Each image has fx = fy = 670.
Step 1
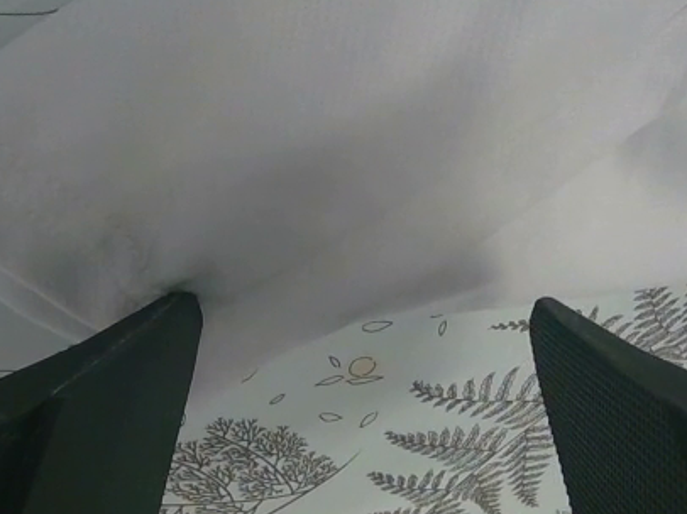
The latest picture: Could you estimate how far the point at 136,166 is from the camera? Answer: Roughly 13.3 centimetres.
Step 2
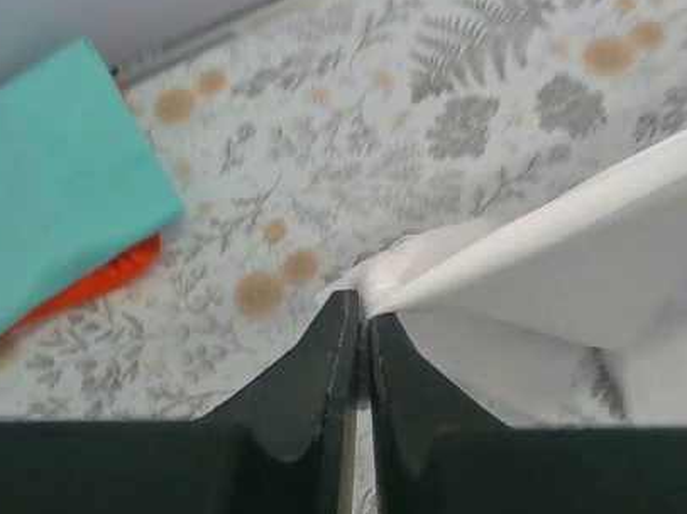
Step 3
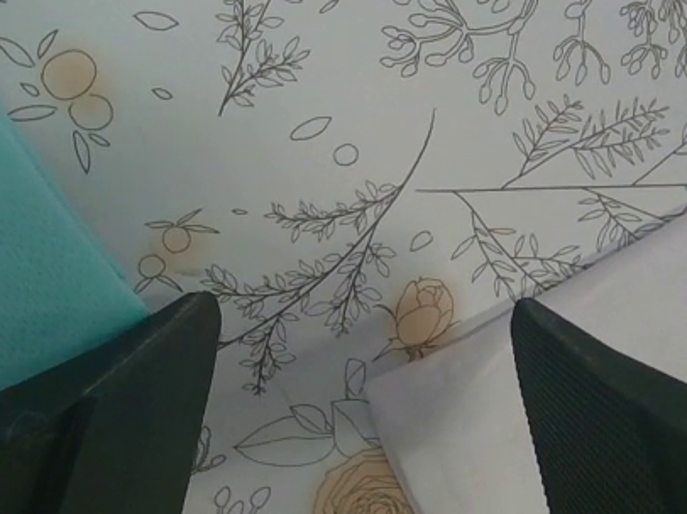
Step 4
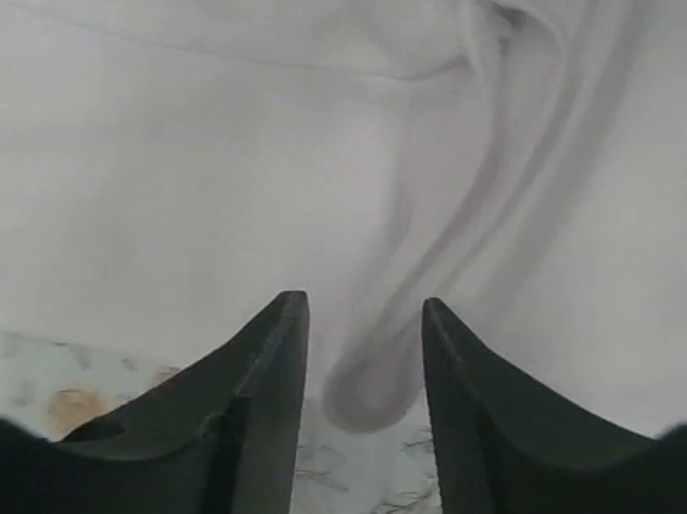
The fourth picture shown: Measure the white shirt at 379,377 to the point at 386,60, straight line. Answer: Around 9.0 centimetres.
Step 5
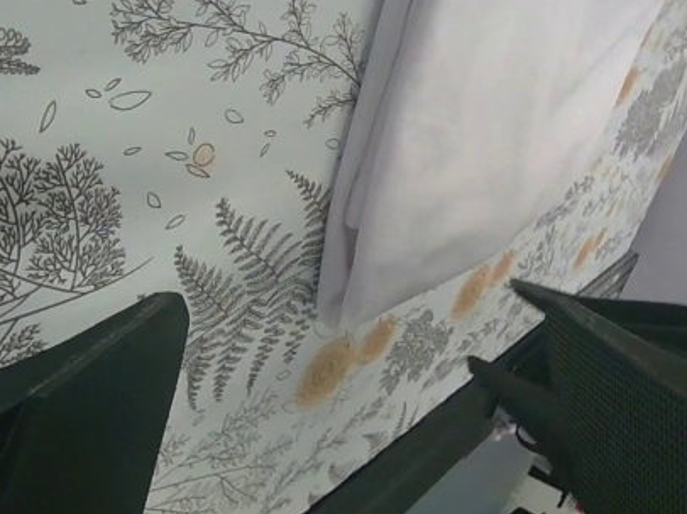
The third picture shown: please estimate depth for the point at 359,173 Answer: Depth: 17.3 centimetres.
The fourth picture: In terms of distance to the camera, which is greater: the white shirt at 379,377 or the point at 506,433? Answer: The farther one is the white shirt at 379,377.
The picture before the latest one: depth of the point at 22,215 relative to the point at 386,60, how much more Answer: Roughly 3.2 centimetres farther from the camera.
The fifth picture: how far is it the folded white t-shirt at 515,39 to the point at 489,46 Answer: That's roughly 1.8 centimetres.
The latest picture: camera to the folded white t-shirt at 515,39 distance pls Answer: The camera is 25.4 centimetres from the folded white t-shirt at 515,39.
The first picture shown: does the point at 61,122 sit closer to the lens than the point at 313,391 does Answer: yes
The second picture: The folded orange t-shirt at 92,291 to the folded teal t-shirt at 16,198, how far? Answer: It's about 10.2 centimetres.
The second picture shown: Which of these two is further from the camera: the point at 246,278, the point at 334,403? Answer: I think the point at 246,278.
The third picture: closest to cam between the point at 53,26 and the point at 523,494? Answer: The point at 53,26 is nearer the lens.
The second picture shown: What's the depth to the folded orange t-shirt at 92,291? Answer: Roughly 55.0 centimetres from the viewpoint.
